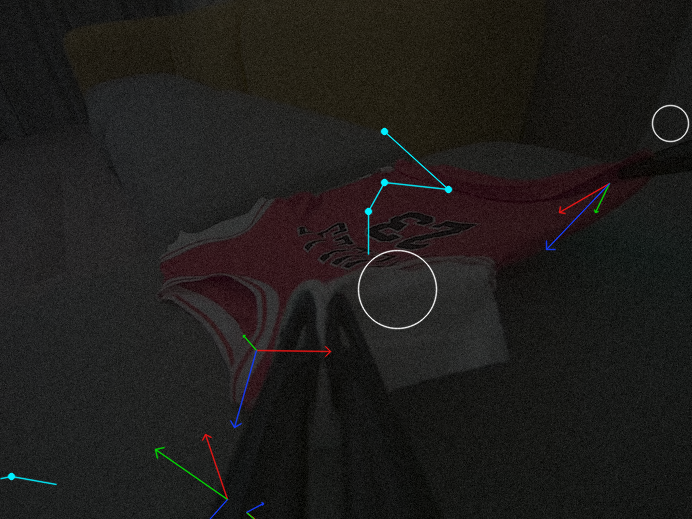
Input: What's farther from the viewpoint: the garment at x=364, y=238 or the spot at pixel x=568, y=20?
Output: spot at pixel x=568, y=20
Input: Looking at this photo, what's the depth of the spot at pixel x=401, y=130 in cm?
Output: 87.3
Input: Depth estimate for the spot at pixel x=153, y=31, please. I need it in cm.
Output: 218.1
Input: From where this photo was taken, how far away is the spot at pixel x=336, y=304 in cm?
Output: 9.8
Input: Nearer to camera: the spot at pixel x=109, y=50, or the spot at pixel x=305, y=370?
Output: spot at pixel x=305, y=370
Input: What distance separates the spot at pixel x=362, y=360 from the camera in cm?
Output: 7.9
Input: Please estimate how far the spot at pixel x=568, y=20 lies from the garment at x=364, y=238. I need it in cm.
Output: 81.4
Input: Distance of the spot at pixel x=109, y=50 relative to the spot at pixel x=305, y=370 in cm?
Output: 285.8
